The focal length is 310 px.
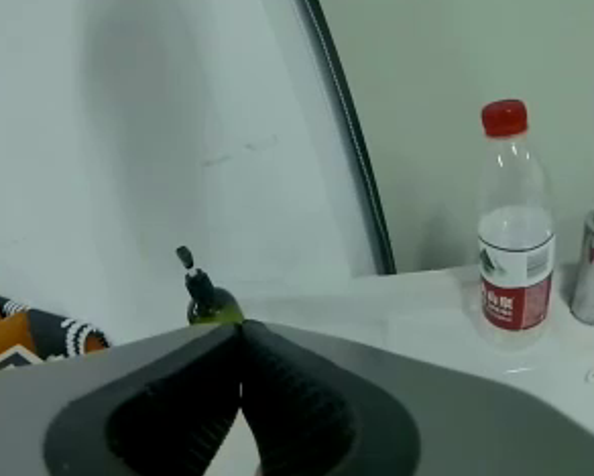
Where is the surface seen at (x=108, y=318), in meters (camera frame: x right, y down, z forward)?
(-0.514, 0.249, 0.775)

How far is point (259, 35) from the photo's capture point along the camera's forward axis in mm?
288

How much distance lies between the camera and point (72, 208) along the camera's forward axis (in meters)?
0.577

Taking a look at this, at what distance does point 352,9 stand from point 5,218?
1152 millimetres

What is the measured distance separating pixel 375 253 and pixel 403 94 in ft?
0.915

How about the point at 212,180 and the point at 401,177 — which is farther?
the point at 401,177

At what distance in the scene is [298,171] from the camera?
36.5 centimetres

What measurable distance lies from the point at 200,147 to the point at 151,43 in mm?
163

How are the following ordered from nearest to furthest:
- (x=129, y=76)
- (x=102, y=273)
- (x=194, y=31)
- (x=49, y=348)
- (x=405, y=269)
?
(x=194, y=31)
(x=129, y=76)
(x=405, y=269)
(x=102, y=273)
(x=49, y=348)

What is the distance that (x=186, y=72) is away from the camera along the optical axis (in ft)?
1.107

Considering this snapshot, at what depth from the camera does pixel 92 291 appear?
0.732 m

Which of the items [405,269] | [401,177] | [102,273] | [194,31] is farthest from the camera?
[102,273]

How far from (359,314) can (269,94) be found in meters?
0.295

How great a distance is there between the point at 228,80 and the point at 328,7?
0.691 feet

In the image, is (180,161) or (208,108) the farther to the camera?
(180,161)

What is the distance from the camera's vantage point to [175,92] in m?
0.357

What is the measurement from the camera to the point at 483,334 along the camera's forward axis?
32.0 centimetres

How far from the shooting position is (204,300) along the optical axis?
1.117ft

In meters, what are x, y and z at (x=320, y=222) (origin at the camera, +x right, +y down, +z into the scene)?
(0.030, -0.019, 0.393)

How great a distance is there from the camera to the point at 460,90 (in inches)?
15.84

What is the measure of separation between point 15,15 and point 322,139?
67.6 cm

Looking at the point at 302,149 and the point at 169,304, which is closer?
the point at 302,149

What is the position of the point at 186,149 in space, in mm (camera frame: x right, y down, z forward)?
(-156, -123, 402)
